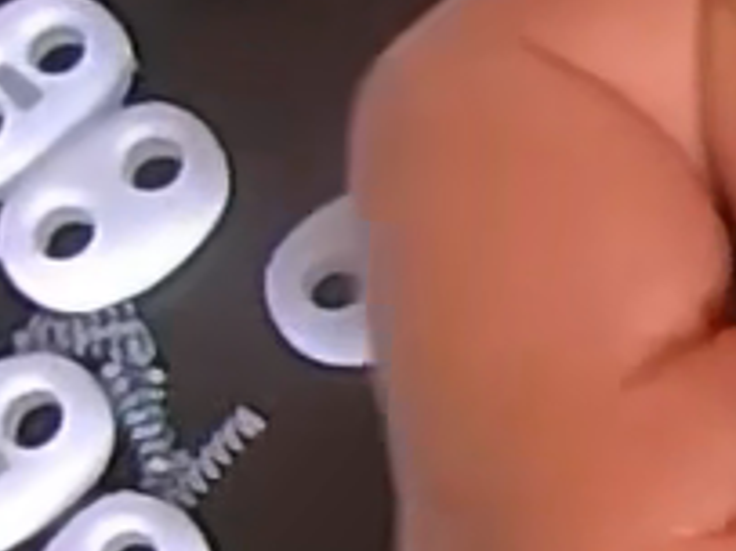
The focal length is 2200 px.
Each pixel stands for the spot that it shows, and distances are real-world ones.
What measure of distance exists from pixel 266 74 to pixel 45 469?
0.144 ft

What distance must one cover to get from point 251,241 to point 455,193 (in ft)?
0.27

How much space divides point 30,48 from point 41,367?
0.03 metres

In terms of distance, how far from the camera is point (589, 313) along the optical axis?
125mm

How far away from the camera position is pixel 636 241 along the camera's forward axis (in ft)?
0.42

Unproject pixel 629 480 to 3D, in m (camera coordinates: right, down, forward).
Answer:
(0.014, 0.011, 0.119)

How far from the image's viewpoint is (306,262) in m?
0.20

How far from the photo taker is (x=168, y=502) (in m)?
0.20

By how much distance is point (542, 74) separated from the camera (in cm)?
13.2

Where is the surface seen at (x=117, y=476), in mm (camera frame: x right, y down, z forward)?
(-23, 18, 201)

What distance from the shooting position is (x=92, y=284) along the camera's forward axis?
207 mm

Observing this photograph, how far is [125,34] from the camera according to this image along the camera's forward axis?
0.704 ft

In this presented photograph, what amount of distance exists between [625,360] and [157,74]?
100mm

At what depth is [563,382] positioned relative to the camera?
12.3cm

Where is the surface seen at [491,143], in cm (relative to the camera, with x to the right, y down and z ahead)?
(0.7, -0.8, 13.1)

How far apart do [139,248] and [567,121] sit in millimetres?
83

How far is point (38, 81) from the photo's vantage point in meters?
0.21
